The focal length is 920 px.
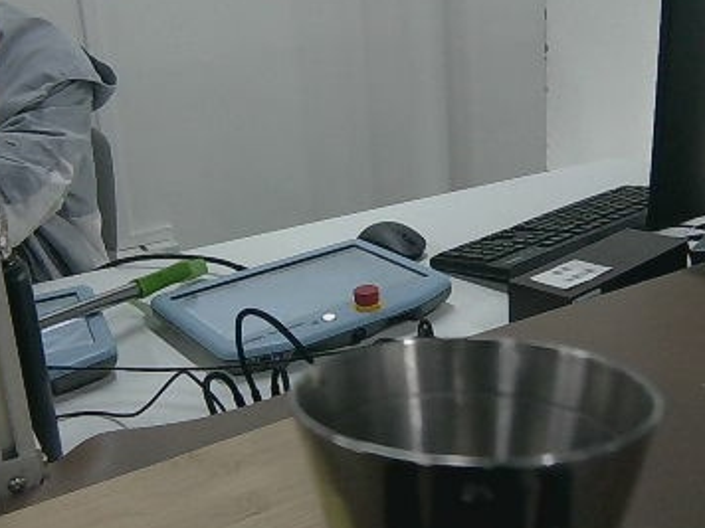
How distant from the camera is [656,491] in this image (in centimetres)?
52.5

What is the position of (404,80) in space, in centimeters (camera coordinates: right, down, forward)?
(15.3, -53.6, 265.8)

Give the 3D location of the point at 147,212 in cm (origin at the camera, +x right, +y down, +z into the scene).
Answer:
(-58.0, -14.7, 263.4)

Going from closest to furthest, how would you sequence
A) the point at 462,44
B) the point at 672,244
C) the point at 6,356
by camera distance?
the point at 6,356
the point at 672,244
the point at 462,44

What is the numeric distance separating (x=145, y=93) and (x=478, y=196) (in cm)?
133.8

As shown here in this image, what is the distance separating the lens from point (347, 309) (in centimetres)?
101.5

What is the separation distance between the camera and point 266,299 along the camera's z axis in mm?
1070

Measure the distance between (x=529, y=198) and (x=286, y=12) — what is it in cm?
142.4

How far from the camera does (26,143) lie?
126.4cm

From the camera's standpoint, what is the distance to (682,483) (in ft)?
1.74

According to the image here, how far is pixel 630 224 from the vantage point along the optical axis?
1.23 metres

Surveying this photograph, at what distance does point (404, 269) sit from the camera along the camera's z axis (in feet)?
3.67

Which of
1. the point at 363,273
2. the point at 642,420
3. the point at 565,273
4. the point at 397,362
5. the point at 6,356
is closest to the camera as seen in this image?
the point at 642,420

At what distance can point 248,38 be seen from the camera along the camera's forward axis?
2642 mm

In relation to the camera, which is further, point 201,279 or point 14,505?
point 201,279

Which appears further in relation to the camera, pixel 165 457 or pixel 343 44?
pixel 343 44

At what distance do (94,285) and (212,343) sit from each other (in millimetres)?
320

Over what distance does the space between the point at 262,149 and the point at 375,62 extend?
438 millimetres

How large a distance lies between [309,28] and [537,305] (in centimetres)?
196.4

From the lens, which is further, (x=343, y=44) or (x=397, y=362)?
(x=343, y=44)

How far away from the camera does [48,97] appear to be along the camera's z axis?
4.305ft

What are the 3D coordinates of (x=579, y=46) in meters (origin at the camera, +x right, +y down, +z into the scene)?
(0.585, -0.563, 2.339)

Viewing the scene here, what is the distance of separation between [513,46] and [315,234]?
1.22 metres
